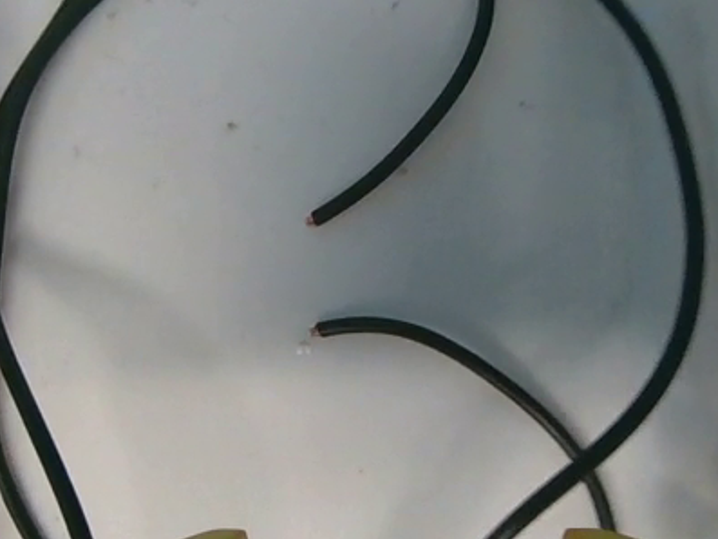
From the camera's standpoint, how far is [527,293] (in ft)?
0.448

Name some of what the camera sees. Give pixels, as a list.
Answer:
- longer black cable (686, 169)

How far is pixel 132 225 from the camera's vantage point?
150 mm

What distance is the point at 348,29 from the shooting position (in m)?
0.144

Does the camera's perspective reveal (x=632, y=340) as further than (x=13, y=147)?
No

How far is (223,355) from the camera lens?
147 mm

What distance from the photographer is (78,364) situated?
0.152 metres

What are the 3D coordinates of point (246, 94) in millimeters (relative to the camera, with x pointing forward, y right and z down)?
(147, -23, -35)

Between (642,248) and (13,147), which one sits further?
(13,147)

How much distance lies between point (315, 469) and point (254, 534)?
0.019 meters

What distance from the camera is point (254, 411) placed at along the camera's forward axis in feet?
0.478

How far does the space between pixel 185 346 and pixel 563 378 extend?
0.252 feet

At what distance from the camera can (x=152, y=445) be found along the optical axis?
149 mm

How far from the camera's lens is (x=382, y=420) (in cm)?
14.1

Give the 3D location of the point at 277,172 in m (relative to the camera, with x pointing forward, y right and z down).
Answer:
(0.146, -0.016, -0.019)

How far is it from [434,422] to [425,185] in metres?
0.047

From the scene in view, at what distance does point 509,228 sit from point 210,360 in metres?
0.066
